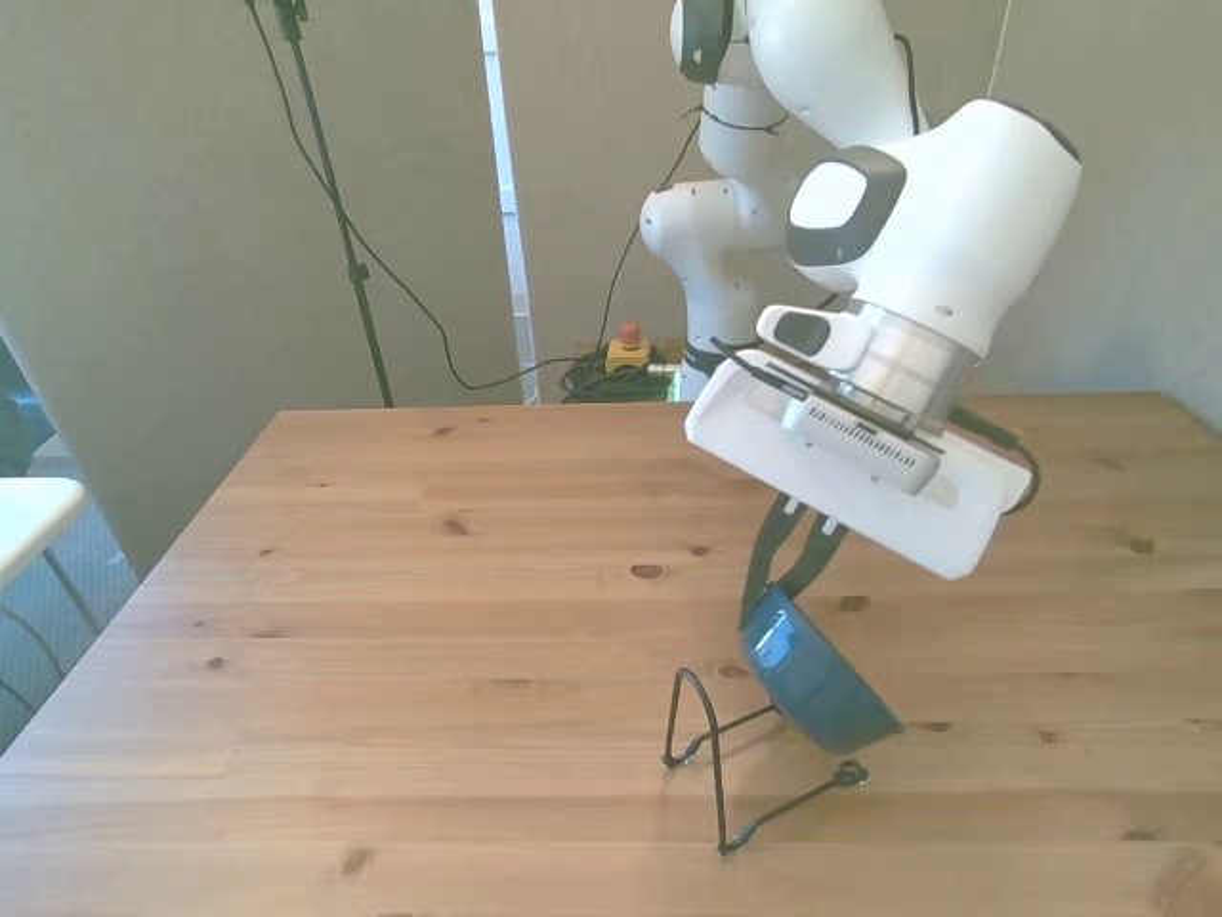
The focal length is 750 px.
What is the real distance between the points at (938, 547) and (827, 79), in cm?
39.4
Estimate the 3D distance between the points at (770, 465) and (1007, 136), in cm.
22.4
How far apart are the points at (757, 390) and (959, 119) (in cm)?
19.2
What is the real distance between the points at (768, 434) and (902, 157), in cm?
18.9
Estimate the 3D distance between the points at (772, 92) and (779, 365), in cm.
31.4
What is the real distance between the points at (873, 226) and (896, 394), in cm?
10.7
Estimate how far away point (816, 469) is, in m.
0.475
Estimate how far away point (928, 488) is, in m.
0.458
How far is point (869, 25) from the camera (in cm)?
59.2
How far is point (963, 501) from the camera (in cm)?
45.1
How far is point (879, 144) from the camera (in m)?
0.625
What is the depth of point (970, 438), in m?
0.459
